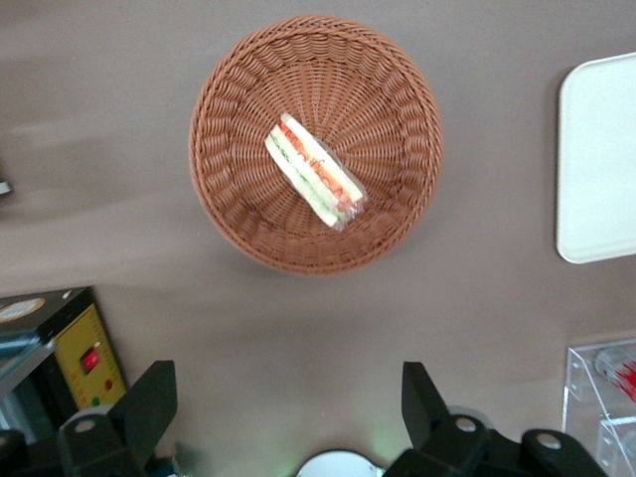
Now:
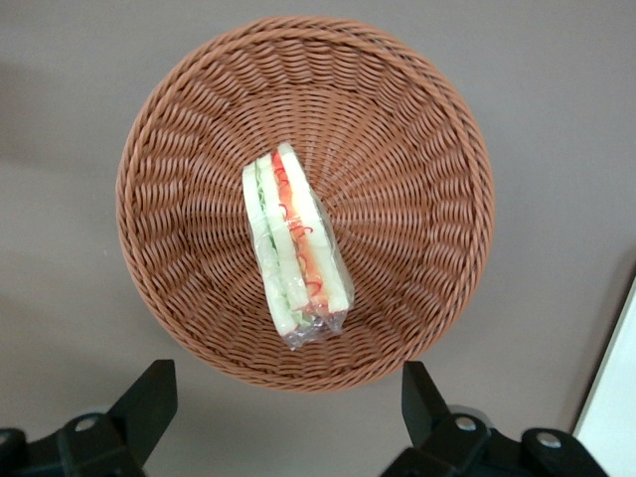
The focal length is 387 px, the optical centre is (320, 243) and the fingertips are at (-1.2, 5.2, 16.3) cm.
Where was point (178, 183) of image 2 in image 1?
[226, 168]
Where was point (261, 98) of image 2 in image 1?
[256, 90]
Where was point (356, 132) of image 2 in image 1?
[326, 86]
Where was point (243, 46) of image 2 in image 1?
[234, 64]
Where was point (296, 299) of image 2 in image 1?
[331, 201]
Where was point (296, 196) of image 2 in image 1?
[306, 144]
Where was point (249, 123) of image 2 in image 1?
[255, 110]
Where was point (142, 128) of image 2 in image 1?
[195, 142]
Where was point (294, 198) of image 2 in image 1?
[305, 146]
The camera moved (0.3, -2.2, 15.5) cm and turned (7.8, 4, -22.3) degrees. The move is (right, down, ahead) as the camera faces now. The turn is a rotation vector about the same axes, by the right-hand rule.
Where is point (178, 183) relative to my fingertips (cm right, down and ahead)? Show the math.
Same point in image 1: (226, 168)
Lens distortion: small
Corrected for the turn = (226, 168) rotated by (-7.8, -4, 22.3) degrees = (226, 185)
Disparity in x = 226 - 178 = 48 px
Pixels from centre = 226 - 320 = -94 px
Depth = (focal length * move right - pixels from centre * move ahead) / disparity = (387 * 0.3 - (-94) * 15.5) / 48 = (116.1 - (-1457)) / 48 = 1573.1 / 48 = 32.8 cm
Right of the camera ≈ -12.2 cm
Down from the camera ≈ -5.2 cm
Offset = (right, down, depth) - fingertips = (-12.2, -5.2, 32.8) - (-1.2, 5.2, 16.3) = (-11.0, -10.4, 16.5) cm
Is that point where the fingertips would close? no
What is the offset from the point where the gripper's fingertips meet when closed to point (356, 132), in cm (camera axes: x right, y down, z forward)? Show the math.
Same point in image 1: (326, 86)
Lens distortion: small, but the shift is too small to rely on once the turn is undone
Depth by eye ≈ 32.4 cm
Right of the camera = (x - centre x) * depth / focal length = (356 - 320) * 32.4 / 387 = 3.0 cm
Down from the camera = (y - centre y) * depth / focal length = (132 - 243) * 32.4 / 387 = -9.3 cm
Offset = (right, down, depth) - fingertips = (3.0, -9.3, 32.4) - (-1.2, 5.2, 16.3) = (4.2, -14.5, 16.1) cm
Is that point where the fingertips would close? no
